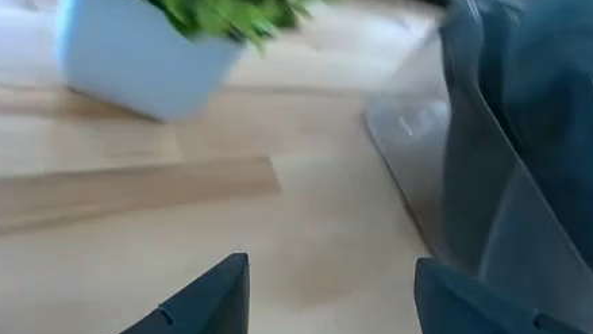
Say the depth of the spot at 15,115.
[1] 10.5 cm
[2] 18.0 cm
[3] 30.8 cm
Answer:
[2]
Straight-line distance, the spot at 83,50 to the spot at 370,73?
[1] 35.8 cm
[2] 11.8 cm
[3] 6.8 cm
[4] 20.5 cm
Answer:
[4]
Which one's nearer, the spot at 422,88 or the spot at 462,150?
[1] the spot at 462,150
[2] the spot at 422,88
Answer:
[1]
For this image, determine the depth of the spot at 83,50.
[1] 2.8 cm
[2] 5.2 cm
[3] 9.5 cm
[4] 17.5 cm
Answer:
[4]
From the camera's point of view, is the spot at 370,73 or the spot at 70,52 farther away?
[1] the spot at 70,52
[2] the spot at 370,73
Answer:
[2]
Tell me if the spot at 224,29 is beyond 9 cm from the camera.
[1] Yes
[2] No
Answer:
[1]
